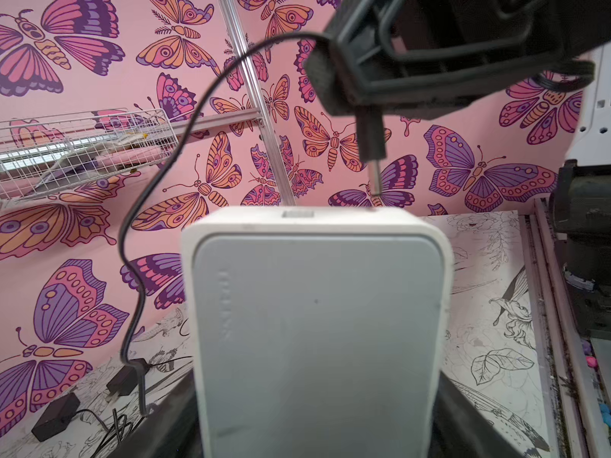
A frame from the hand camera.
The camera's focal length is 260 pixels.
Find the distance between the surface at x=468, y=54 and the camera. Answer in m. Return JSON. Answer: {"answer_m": 0.072}
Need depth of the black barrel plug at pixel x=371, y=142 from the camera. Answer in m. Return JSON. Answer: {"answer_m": 0.073}
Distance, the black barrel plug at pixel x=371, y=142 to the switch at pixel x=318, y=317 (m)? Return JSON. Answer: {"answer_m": 0.048}
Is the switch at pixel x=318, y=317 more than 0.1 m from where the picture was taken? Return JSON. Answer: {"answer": false}
